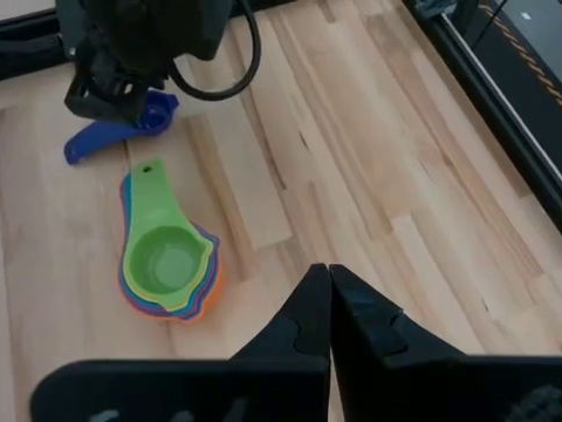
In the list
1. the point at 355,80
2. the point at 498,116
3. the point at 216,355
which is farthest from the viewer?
the point at 355,80

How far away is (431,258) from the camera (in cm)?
36.6

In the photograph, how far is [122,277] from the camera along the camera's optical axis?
300mm

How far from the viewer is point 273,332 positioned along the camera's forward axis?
0.066 m

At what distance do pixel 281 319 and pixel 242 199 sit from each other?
32.7 cm

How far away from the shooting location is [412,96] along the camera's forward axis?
1.445ft

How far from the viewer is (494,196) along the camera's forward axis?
388 millimetres

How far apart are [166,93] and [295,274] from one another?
10.29 inches

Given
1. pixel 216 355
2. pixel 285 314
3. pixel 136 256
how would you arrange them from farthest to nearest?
pixel 216 355
pixel 136 256
pixel 285 314

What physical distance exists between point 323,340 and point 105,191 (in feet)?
1.280

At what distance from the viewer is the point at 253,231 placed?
381 mm

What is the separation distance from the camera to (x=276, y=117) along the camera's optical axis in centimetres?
43.4

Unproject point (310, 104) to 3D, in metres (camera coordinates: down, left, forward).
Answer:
(-0.122, -0.035, 0.440)

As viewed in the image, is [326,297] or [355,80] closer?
[326,297]

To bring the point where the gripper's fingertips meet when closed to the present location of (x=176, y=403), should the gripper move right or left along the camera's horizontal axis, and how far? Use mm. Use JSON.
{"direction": "left", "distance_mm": 24}

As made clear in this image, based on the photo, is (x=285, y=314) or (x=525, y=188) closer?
(x=285, y=314)

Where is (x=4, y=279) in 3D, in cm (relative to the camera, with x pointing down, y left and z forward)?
(6.5, 26.3, 36.8)

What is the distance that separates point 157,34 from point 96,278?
0.241 m

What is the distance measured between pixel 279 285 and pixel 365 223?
10.7 centimetres

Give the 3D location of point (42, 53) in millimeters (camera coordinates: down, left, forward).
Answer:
(-184, 278, 451)

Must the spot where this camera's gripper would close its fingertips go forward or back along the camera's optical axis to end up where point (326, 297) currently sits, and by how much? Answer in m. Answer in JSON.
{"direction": "back", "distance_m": 0.027}

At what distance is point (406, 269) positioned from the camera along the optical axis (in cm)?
36.2

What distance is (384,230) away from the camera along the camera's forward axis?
1.239 feet

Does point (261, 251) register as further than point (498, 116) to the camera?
No

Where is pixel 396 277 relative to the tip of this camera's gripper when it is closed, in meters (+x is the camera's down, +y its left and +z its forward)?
(0.044, -0.096, 0.251)

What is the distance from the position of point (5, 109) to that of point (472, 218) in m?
0.530

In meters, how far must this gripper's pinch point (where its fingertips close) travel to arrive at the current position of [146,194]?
0.256
